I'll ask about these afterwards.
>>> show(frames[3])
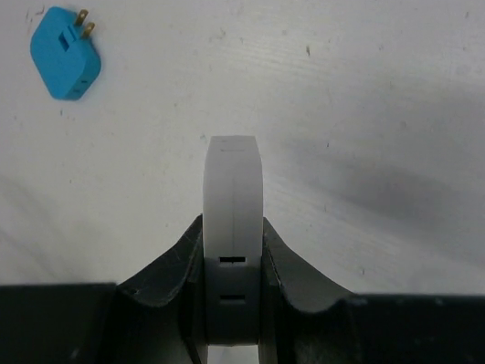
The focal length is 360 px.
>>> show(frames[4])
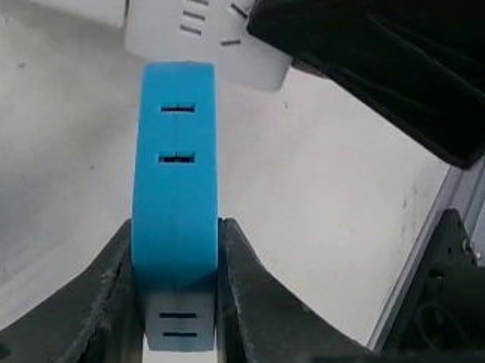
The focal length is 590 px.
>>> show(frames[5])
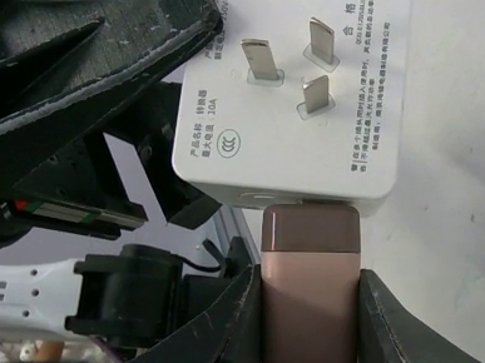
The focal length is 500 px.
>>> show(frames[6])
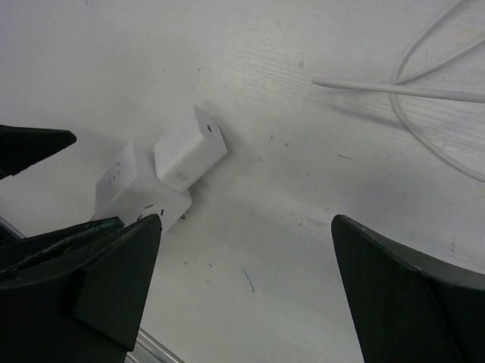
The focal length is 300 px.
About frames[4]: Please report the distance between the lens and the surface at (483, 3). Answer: The surface at (483, 3) sits about 157 mm away.
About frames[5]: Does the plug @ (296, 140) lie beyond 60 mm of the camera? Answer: yes
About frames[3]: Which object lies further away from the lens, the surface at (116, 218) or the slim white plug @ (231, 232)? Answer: The surface at (116, 218) is deeper.
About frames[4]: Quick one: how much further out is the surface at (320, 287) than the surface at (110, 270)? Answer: By about 251 mm.
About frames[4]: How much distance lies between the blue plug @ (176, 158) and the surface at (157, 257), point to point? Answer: They're about 21 mm apart.
